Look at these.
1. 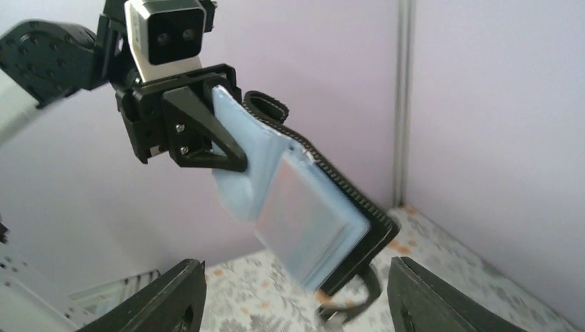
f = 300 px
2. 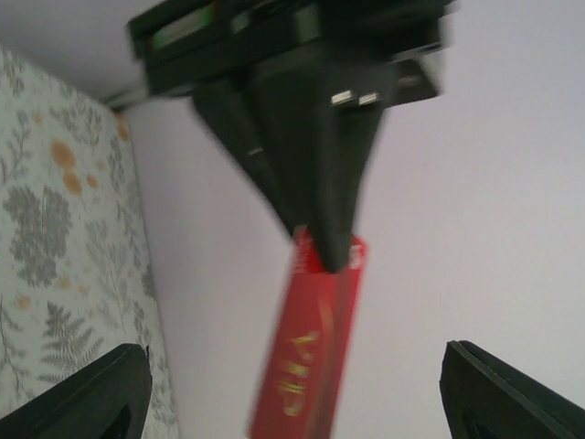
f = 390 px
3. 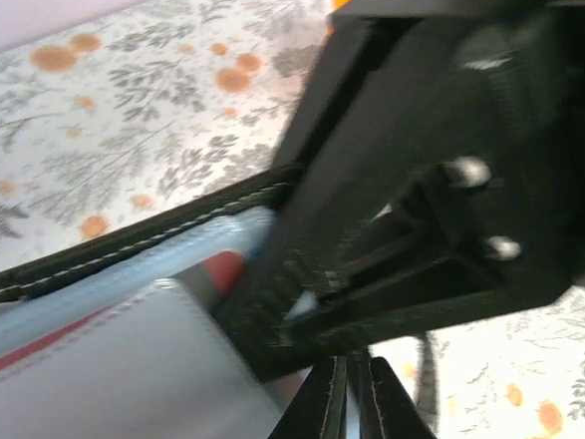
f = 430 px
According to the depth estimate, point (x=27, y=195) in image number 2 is 0.45 m from the camera.
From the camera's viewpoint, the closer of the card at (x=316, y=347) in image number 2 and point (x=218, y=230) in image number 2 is the card at (x=316, y=347) in image number 2.
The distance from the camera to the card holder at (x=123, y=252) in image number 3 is 0.08 m.
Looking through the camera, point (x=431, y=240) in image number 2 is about 0.51 m away.
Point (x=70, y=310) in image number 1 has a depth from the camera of 0.40 m.
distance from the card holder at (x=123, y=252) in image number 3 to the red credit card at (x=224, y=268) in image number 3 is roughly 0.02 m
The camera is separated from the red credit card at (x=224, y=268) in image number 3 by 0.09 m.
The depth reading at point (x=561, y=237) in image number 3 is 0.08 m.
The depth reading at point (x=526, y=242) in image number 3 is 0.08 m.
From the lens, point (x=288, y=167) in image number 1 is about 0.17 m away.
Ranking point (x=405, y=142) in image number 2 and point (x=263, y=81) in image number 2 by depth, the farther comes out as point (x=405, y=142) in image number 2.
